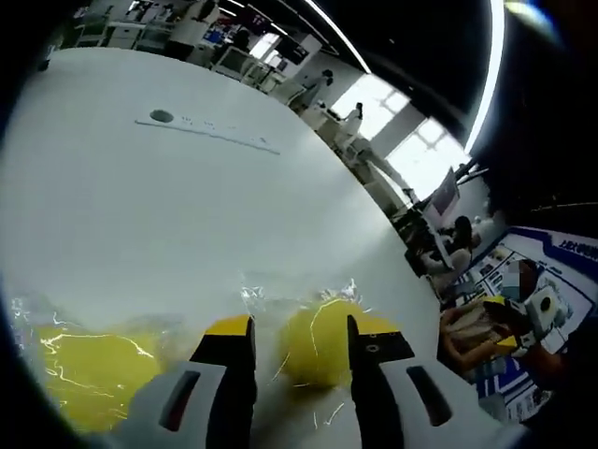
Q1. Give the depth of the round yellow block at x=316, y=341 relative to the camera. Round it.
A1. 0.12 m

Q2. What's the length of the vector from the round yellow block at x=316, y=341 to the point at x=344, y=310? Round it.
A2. 0.04 m

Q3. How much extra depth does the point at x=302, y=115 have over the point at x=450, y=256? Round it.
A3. 2.27 m

